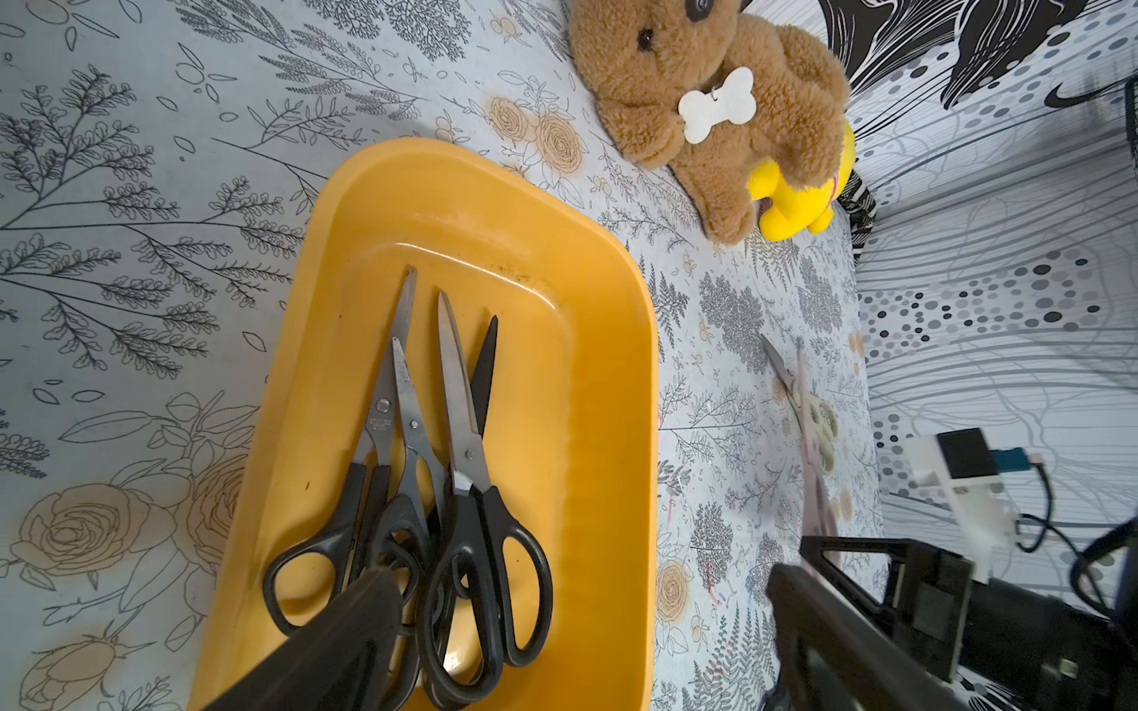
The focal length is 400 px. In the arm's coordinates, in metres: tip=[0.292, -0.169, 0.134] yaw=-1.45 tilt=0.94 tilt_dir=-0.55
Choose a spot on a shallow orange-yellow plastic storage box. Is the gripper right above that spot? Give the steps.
Shallow orange-yellow plastic storage box: pixel (416, 203)
Where the gripper would land: (421, 526)
Error right in the image ≈ -0.016 m
Error up in the image ≈ 0.133 m
Image right, in the arm's axes = (cos(yaw), sin(yaw)) = (cos(-1.45), sin(-1.45)) = (0.121, -0.993)
Image up, in the arm's axes = (-sin(yaw), cos(yaw)) = (0.993, 0.121)
Move = error right × image right + error up × image up = -0.016 × (0.121, -0.993) + 0.133 × (0.993, 0.121) = (0.130, 0.032) m
Goal = tip + move = (0.292, -0.169) + (0.130, 0.032) = (0.422, -0.137) m
Distance to move = √(0.130² + 0.032²) = 0.134 m
Lined up (within 0.02 m)? 0.134 ≥ 0.02, so no
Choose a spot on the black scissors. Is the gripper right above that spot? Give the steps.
Black scissors: pixel (480, 524)
Where the gripper would land: (421, 526)
Error right in the image ≈ 0.026 m
Error up in the image ≈ -0.001 m
Image right, in the arm's axes = (cos(yaw), sin(yaw)) = (cos(-1.45), sin(-1.45)) = (0.121, -0.993)
Image up, in the arm's axes = (-sin(yaw), cos(yaw)) = (0.993, 0.121)
Move = error right × image right + error up × image up = 0.026 × (0.121, -0.993) + (-0.001) × (0.993, 0.121) = (0.002, -0.026) m
Goal = tip + move = (0.292, -0.169) + (0.002, -0.026) = (0.294, -0.195) m
Distance to move = √(0.002² + (-0.026)²) = 0.026 m
Lined up (within 0.02 m)? 0.026 ≥ 0.02, so no
